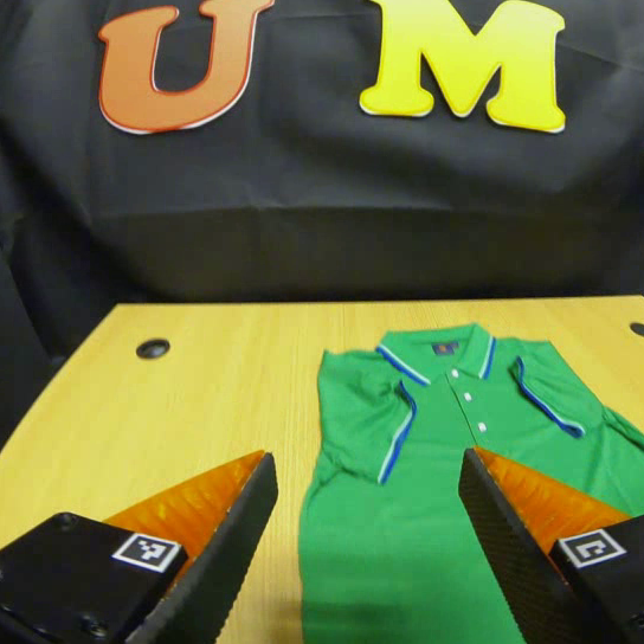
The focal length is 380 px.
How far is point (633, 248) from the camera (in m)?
0.613
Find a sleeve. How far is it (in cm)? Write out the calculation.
Position in the image: (360, 388)
Opposite edges: (321, 416), (413, 419)
Size in the image = √((413 - 321)² + (419 - 416)²) = 92 px
True size ≈ 9.1 cm
Distance from the camera = focal length × true size / size in the image = 380 × 9.1 / 92 = 37.6 cm
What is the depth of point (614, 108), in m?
0.477
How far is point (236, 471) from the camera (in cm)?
11.9
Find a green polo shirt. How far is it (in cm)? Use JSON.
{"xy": [387, 426], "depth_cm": 34.5}
